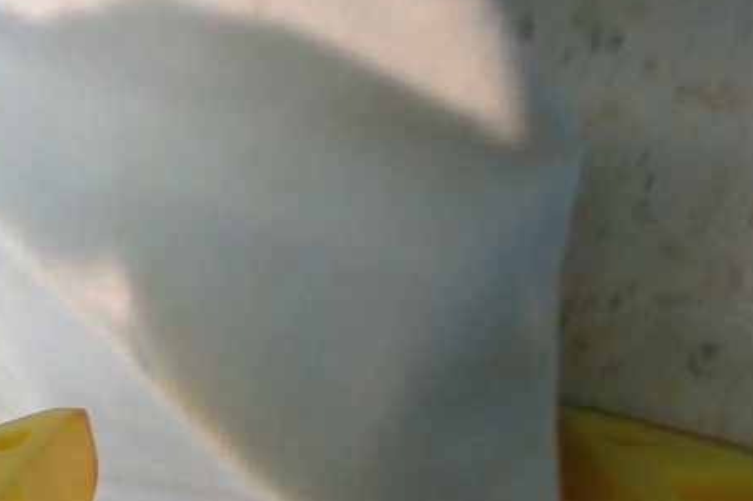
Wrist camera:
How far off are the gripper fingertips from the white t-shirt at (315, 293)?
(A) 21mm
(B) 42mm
A
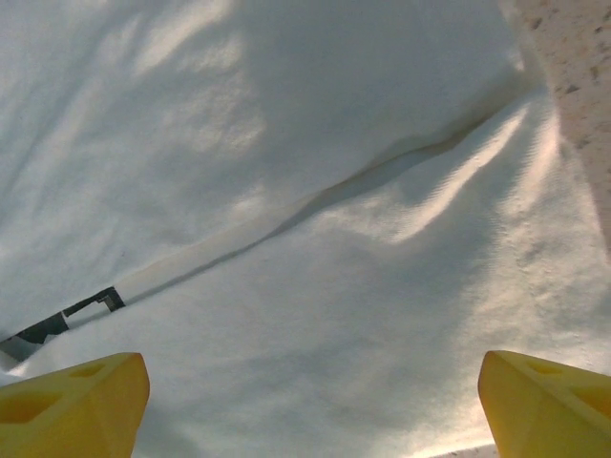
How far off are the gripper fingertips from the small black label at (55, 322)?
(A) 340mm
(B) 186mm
B
